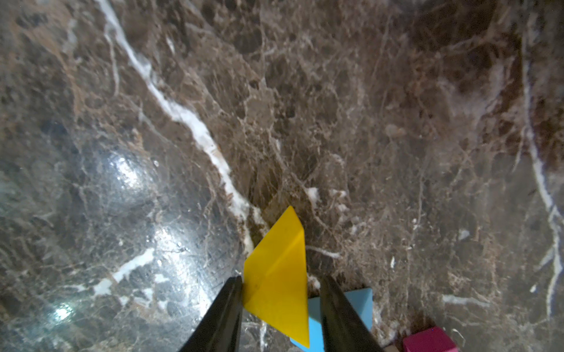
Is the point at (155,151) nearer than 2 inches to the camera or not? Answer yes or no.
No
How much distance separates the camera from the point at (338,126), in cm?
10.3 centimeters
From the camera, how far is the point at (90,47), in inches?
3.3 inches
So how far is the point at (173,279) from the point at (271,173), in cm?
7.8 centimeters
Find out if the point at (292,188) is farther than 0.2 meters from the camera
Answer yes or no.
No
